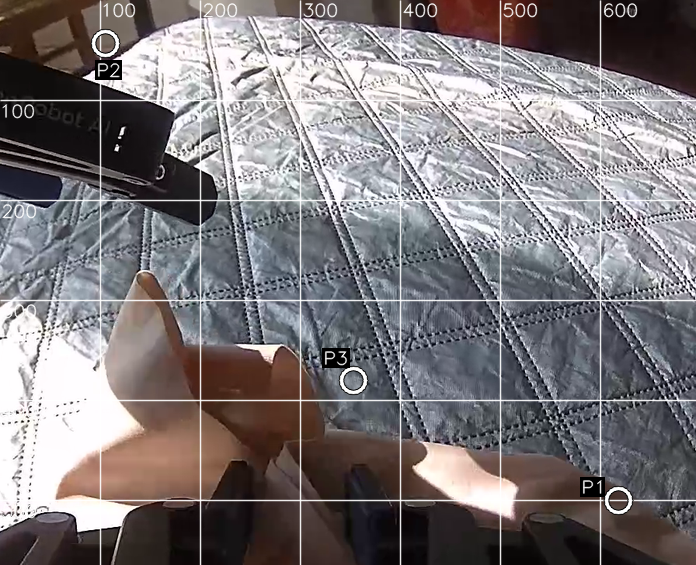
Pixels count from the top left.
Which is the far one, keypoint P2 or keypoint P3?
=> keypoint P2
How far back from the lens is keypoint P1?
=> approximately 13.5cm
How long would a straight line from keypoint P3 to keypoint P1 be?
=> approximately 11.0cm
